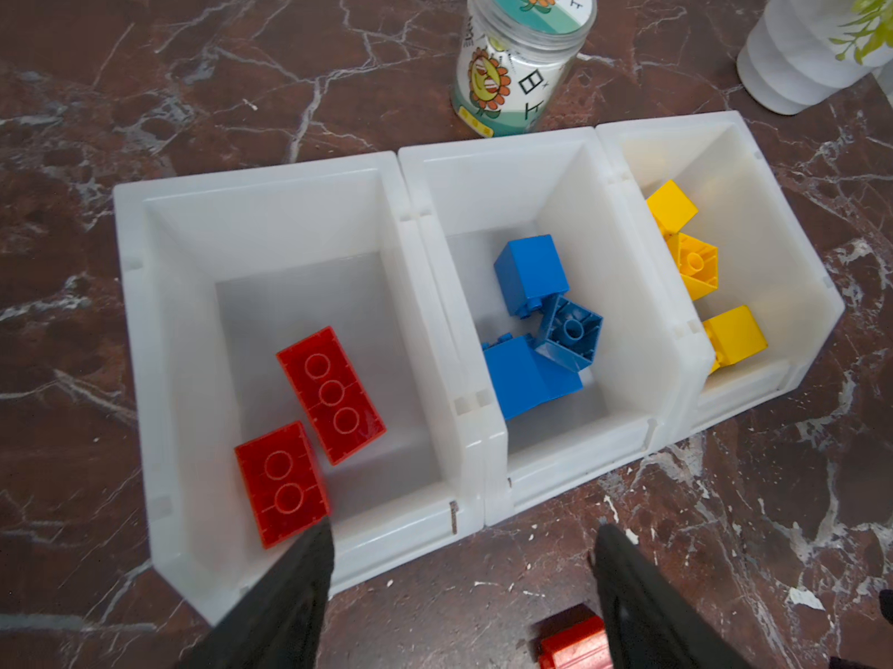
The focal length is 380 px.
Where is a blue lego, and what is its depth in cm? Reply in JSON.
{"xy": [529, 271], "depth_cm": 24.1}
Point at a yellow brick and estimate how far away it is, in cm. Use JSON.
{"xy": [694, 255], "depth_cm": 26.4}
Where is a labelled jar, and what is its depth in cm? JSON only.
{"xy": [522, 38], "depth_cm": 23.4}
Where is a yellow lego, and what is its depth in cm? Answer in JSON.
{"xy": [735, 334], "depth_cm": 26.3}
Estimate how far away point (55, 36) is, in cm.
25.4
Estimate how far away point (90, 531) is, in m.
0.186
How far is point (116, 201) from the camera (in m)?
0.156
